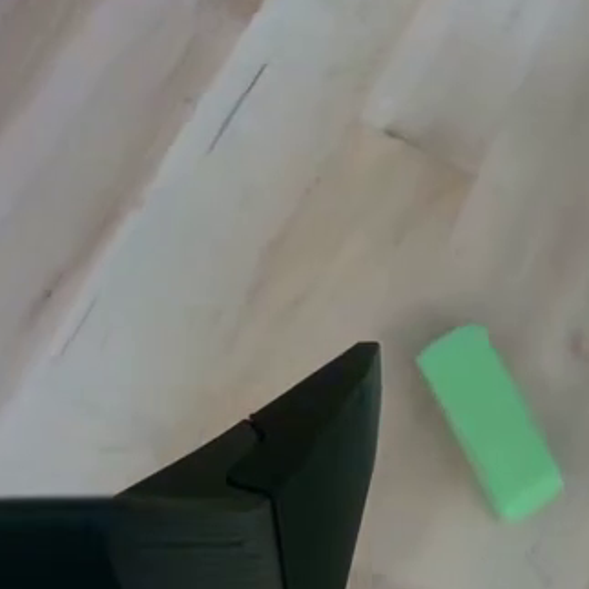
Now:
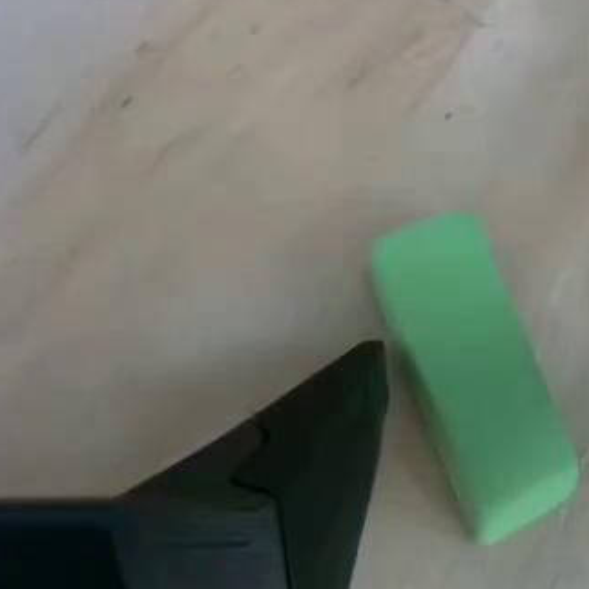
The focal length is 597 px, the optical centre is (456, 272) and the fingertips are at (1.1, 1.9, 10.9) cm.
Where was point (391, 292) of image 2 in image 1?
[434, 385]
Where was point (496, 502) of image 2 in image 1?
[510, 494]
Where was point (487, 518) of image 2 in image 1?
[507, 506]
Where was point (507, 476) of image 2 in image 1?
[514, 479]
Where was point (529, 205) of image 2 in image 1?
[521, 303]
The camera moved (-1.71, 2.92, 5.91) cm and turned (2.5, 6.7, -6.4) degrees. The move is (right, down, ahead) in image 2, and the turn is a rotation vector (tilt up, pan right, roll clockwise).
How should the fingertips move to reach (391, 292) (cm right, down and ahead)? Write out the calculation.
Same point in image 1: (434, 385)
Lens distortion: small
Corrected for the turn = (434, 385) rotated by (-2.5, -6.7, 6.4) degrees = (349, 407)
Shift in y = 407 - 292 = 115 px
Pixels from centre = 407 - 272 = 135 px
Depth = (focal length * move down - pixels from centre * move ahead) / shift = (597 * 2.92 - 135 * 5.91) / 115 = (1743.24 - 797.85) / 115 = 945.39 / 115 = 8.2 cm
Right of the camera = (x - centre x) * depth / focal length = (391 - 456) * 8.2 / 597 = -0.9 cm
Down from the camera = (y - centre y) * depth / focal length = (292 - 272) * 8.2 / 597 = 0.3 cm
Offset = (right, down, depth) - fingertips = (-0.9, 0.3, 8.2) - (1.1, 1.9, 10.9) = (-2.0, -1.6, -2.7) cm
Between the fingers? no
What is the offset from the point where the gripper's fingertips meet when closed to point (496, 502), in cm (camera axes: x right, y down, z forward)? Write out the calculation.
Same point in image 1: (510, 494)
Lens distortion: small
Corrected for the turn = (510, 494) rotated by (-2.5, -6.7, 6.4) degrees = (414, 525)
Shift in x = 414 - 496 = -82 px
Pixels from centre = 414 - 456 = -42 px
Depth = (focal length * move right - pixels from centre * move ahead) / shift = (597 * (-1.71) - (-42) * 5.91) / (-82) = (-1020.87 - (-248.22)) / (-82) = -772.65 / (-82) = 9.4 cm
Right of the camera = (x - centre x) * depth / focal length = (496 - 456) * 9.4 / 597 = 0.6 cm
Down from the camera = (y - centre y) * depth / focal length = (502 - 272) * 9.4 / 597 = 3.6 cm
Offset = (right, down, depth) - fingertips = (0.6, 3.6, 9.4) - (1.1, 1.9, 10.9) = (-0.5, 1.7, -1.5) cm
Between the fingers? maybe
